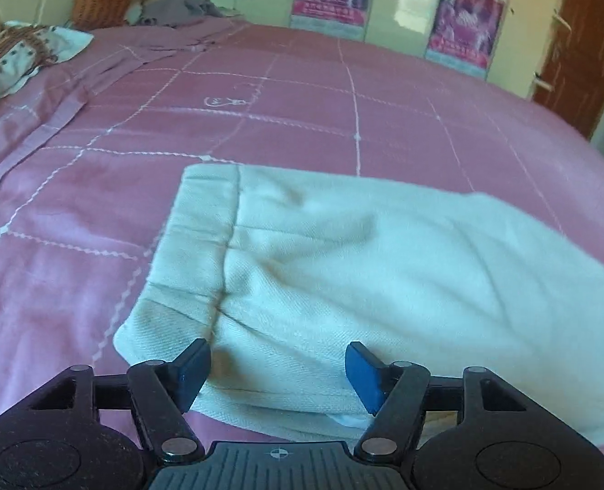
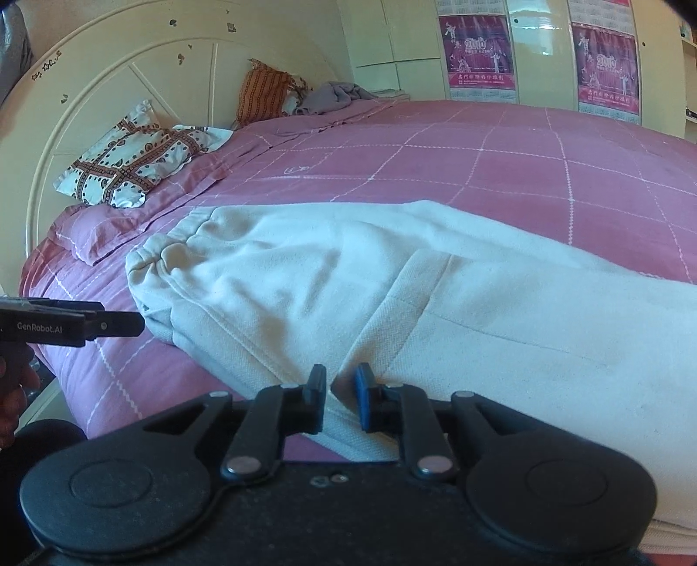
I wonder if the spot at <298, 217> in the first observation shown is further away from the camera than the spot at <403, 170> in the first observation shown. No.
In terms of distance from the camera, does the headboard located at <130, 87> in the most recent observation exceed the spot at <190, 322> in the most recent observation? Yes.
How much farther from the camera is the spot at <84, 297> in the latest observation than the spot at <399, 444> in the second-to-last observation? 30.9 centimetres.
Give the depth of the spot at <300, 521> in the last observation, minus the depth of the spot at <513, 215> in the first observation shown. -27.2 centimetres.
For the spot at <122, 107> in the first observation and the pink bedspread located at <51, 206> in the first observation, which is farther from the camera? The spot at <122, 107> in the first observation.
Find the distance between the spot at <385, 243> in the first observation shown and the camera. 24.2 centimetres.
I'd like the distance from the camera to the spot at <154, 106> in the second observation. 78.0 centimetres.
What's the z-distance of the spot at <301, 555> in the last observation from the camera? 3.6 centimetres.
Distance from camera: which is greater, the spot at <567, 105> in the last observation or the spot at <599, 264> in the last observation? The spot at <567, 105> in the last observation.
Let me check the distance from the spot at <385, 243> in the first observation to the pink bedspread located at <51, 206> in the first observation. 27.1 centimetres.
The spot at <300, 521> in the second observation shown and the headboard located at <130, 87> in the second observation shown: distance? 114.8 centimetres.
